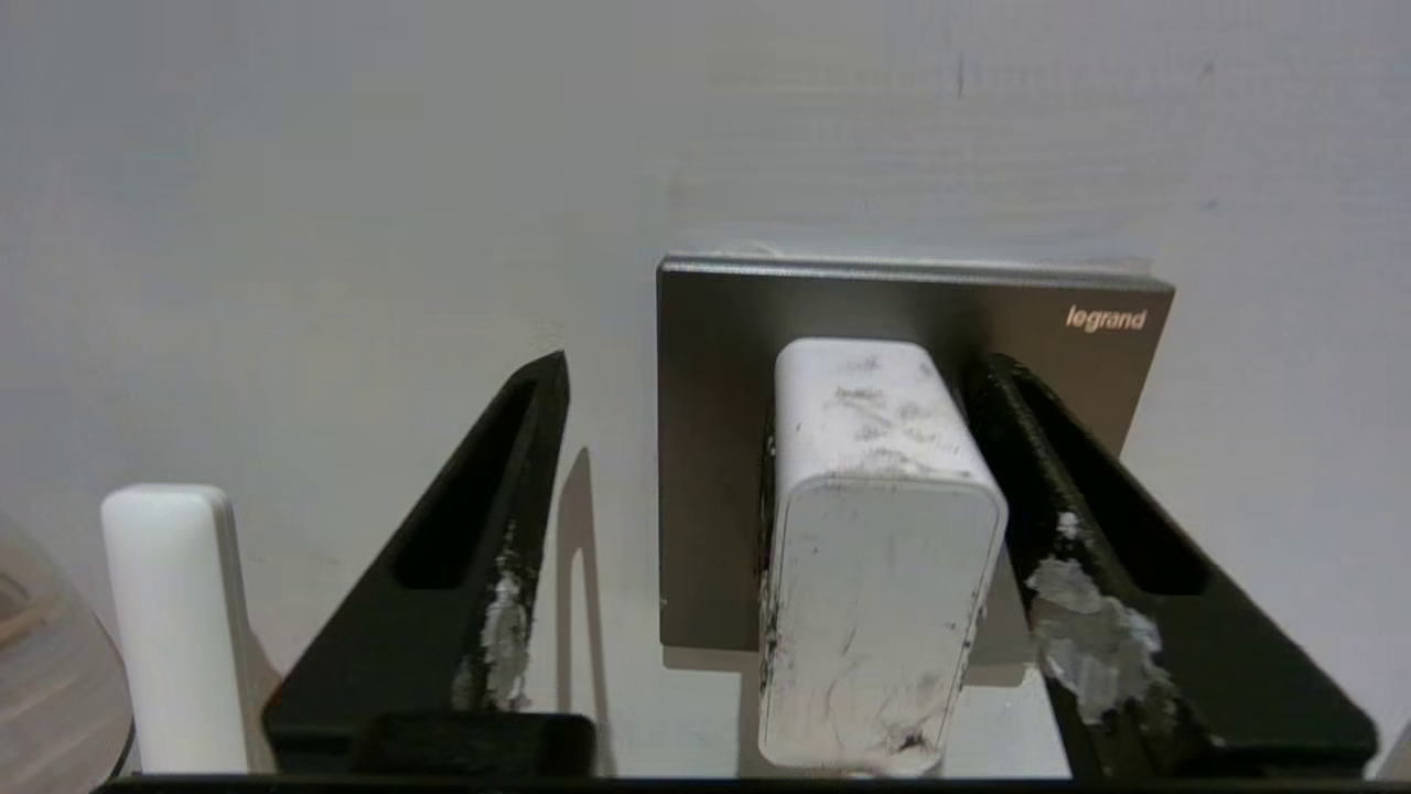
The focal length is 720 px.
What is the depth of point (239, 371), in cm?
14.9
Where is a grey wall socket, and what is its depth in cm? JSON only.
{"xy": [718, 442], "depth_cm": 14.1}
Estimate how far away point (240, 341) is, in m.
0.15
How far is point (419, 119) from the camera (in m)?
0.12
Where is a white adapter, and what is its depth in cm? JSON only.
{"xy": [883, 551], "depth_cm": 9.3}
